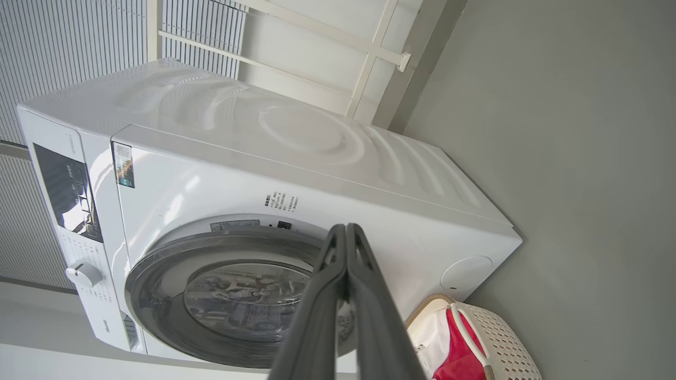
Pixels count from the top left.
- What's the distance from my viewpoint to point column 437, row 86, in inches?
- About 39.9 inches from the camera.
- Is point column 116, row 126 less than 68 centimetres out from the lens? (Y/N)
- Y
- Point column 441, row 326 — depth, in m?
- I'd say 0.563 metres.
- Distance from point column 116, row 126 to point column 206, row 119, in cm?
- Somewhere around 13.9 centimetres.
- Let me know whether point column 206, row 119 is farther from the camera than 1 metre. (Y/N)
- N
